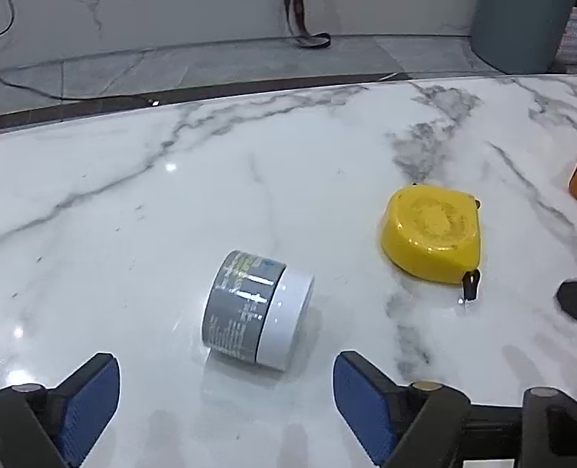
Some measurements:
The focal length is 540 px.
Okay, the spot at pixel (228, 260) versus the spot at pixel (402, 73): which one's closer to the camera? spot at pixel (228, 260)
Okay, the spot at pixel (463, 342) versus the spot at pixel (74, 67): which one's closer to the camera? spot at pixel (463, 342)
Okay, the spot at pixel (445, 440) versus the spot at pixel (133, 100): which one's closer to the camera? spot at pixel (445, 440)
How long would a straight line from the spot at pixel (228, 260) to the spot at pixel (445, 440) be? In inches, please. 5.2
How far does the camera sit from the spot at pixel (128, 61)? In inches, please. 44.5
